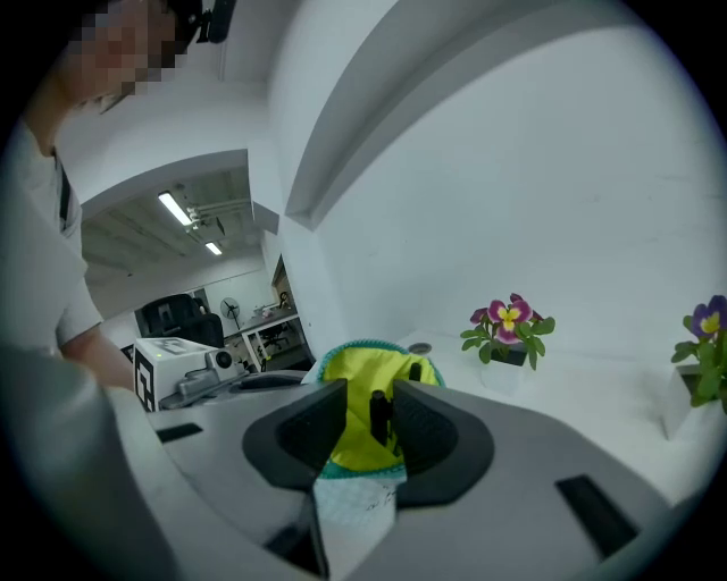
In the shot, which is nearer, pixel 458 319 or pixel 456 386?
pixel 456 386

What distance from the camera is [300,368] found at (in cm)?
127.2

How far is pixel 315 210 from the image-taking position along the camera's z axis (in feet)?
3.13

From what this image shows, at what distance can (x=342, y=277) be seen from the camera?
0.91m

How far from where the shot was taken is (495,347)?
0.692 ft

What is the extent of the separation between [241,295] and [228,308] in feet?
1.65

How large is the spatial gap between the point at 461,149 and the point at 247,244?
539.4 centimetres

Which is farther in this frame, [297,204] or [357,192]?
[297,204]

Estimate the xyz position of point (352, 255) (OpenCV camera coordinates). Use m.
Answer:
(-0.060, -0.174, 0.756)

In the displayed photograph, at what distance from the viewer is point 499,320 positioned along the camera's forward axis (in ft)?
0.61

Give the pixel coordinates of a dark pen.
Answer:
(379, 415)

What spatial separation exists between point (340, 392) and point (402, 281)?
19.02 inches

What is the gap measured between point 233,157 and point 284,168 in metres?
0.75

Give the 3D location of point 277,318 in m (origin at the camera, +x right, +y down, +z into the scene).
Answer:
(-1.133, 0.304, 2.048)

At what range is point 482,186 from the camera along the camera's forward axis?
0.27 metres

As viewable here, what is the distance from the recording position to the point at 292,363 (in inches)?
50.19

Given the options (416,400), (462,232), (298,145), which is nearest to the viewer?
(416,400)

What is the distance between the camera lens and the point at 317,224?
3.214 ft
